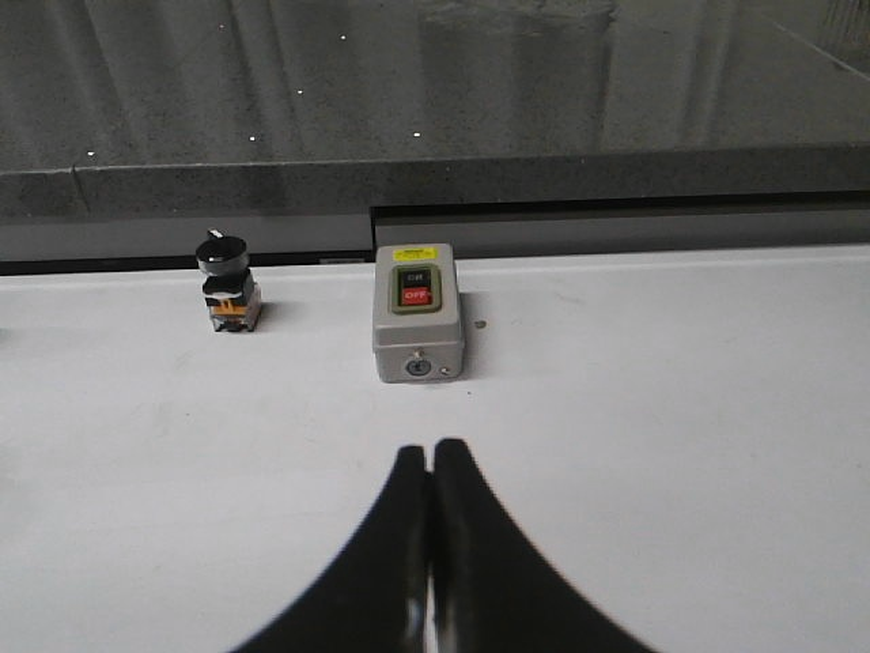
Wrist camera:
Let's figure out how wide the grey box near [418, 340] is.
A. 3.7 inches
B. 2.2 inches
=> B. 2.2 inches
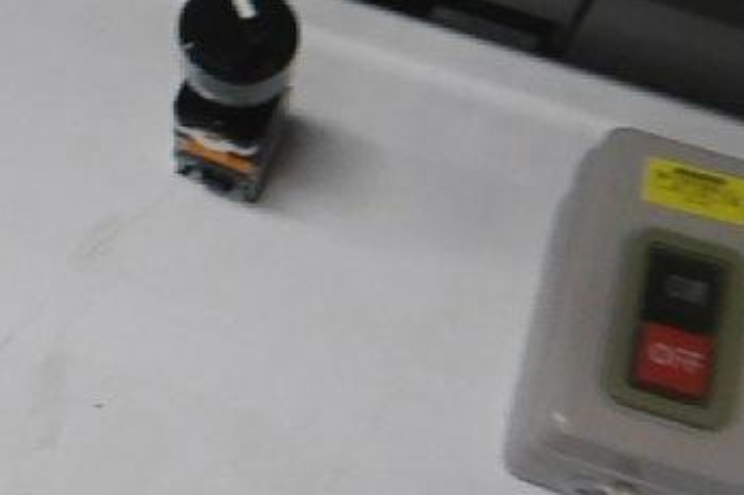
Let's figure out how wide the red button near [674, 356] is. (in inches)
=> 0.8 inches.
